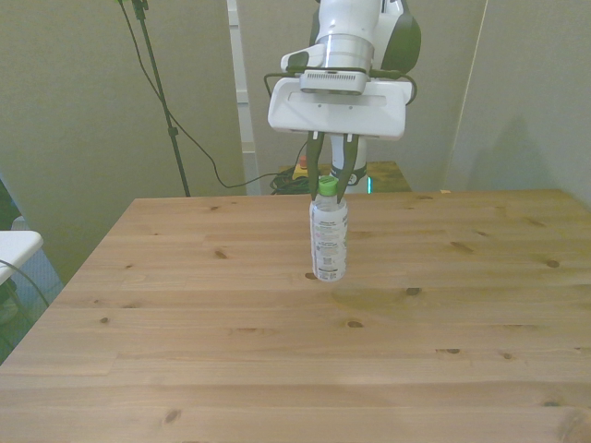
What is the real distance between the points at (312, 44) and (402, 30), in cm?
14.2
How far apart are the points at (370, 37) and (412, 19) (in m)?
0.127
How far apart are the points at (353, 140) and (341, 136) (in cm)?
1.9
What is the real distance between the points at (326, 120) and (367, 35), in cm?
12.6
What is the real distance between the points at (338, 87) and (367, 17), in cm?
9.9
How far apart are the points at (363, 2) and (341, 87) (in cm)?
11.2
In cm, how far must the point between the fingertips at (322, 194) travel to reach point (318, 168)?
3.9
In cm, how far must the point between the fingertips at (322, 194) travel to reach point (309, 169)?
4.2
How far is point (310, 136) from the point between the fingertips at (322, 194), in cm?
8.8
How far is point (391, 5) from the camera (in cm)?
64.1
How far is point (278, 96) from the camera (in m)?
0.540
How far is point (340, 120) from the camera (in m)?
0.519
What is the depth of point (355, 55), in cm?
49.5
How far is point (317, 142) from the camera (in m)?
0.534
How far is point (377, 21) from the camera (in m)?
0.520
